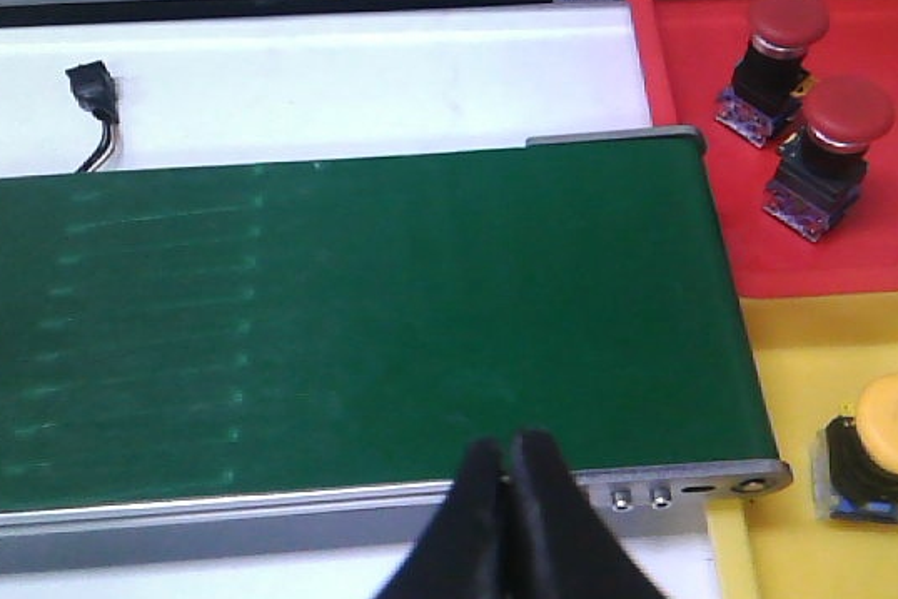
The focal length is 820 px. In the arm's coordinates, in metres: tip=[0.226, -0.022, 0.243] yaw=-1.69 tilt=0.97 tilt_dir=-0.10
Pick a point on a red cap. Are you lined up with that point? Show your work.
Red cap: at (788, 19)
Spot straight below the gripper: below the picture
Offset right in the picture ~ 0.126 m
Offset up in the picture ~ 0.279 m
Picture right, in the arm's axes = (cos(yaw), sin(yaw)) = (cos(-1.69), sin(-1.69)) = (-0.119, -0.993)
Picture up, in the arm's axes = (-sin(yaw), cos(yaw)) = (0.993, -0.119)
Move = offset right * picture right + offset up * picture up = 0.126 * (-0.119, -0.993) + 0.279 * (0.993, -0.119) = (0.262, -0.158) m
New position = tip + move = (0.226, -0.022) + (0.262, -0.158) = (0.488, -0.180) m
Distance to move = sqrt(0.262**2 + (-0.158)**2) = 0.306 m
Lined up (within 0.02 m)? 0.306 >= 0.02, so no
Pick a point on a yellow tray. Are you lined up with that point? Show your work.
Yellow tray: at (822, 583)
Spot straight below the gripper: below the picture
Offset right in the picture ~ 0.109 m
Offset up in the picture ~ 0.045 m
Picture right, in the arm's axes = (cos(yaw), sin(yaw)) = (cos(-1.69), sin(-1.69)) = (-0.119, -0.993)
Picture up, in the arm's axes = (-sin(yaw), cos(yaw)) = (0.993, -0.119)
Move = offset right * picture right + offset up * picture up = 0.109 * (-0.119, -0.993) + 0.045 * (0.993, -0.119) = (0.032, -0.114) m
New position = tip + move = (0.226, -0.022) + (0.032, -0.114) = (0.258, -0.136) m
Distance to move = sqrt(0.032**2 + (-0.114)**2) = 0.118 m
Lined up (within 0.02 m)? 0.118 >= 0.02, so no
